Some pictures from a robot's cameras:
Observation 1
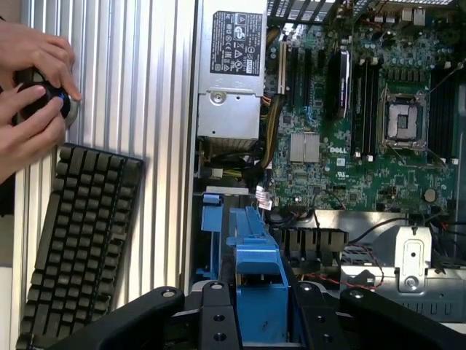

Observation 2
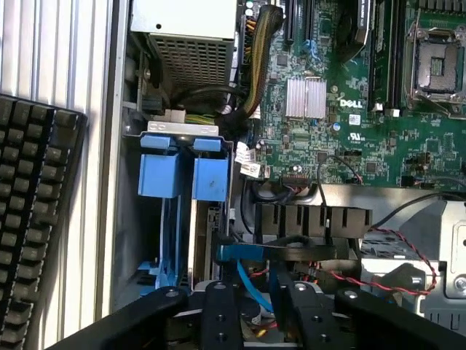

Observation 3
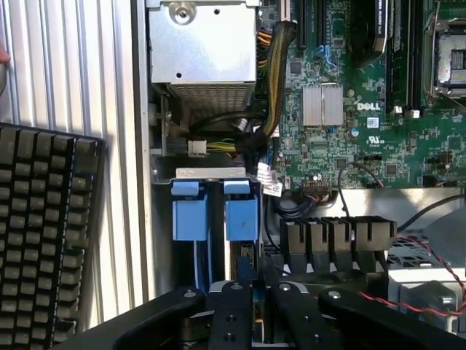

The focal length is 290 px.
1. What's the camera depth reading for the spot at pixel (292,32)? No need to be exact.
24 cm
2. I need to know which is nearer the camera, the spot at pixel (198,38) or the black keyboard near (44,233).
the spot at pixel (198,38)
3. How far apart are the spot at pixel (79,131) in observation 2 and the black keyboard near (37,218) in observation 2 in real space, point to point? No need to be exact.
10 cm
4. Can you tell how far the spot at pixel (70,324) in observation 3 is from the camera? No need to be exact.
32 cm
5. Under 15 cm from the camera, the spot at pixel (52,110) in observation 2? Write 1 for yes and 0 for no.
0
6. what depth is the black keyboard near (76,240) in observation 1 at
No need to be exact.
42 cm
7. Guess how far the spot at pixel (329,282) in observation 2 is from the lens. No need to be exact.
24 cm
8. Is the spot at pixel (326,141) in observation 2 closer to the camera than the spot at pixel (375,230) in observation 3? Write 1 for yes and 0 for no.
0
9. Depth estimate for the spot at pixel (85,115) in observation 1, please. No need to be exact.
45 cm
